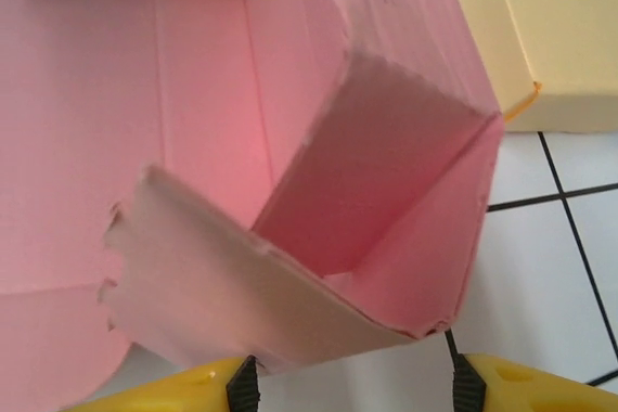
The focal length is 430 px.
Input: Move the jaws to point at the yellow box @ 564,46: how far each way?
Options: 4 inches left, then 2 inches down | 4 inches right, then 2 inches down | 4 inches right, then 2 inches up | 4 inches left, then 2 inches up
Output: 4 inches right, then 2 inches up
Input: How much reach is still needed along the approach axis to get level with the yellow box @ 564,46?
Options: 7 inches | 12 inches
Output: 7 inches
